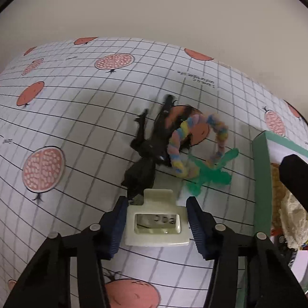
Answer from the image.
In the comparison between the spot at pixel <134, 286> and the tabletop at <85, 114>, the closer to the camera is the spot at pixel <134, 286>.
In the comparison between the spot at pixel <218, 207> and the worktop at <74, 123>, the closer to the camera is the spot at pixel <218, 207>.
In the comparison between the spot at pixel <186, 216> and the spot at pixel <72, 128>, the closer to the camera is the spot at pixel <186, 216>.
